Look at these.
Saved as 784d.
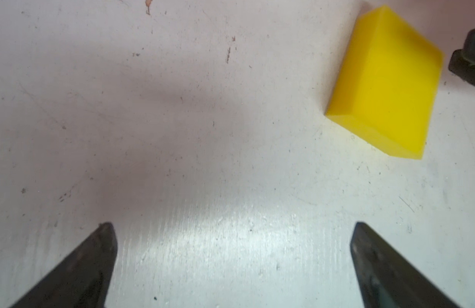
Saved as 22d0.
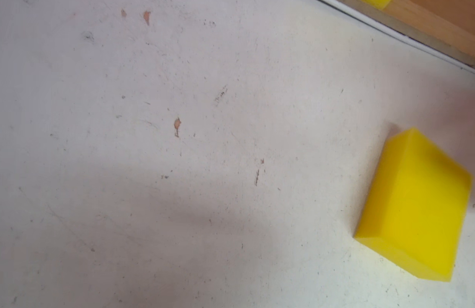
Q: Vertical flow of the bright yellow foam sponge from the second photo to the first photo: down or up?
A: up
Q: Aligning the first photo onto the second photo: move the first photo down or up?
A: down
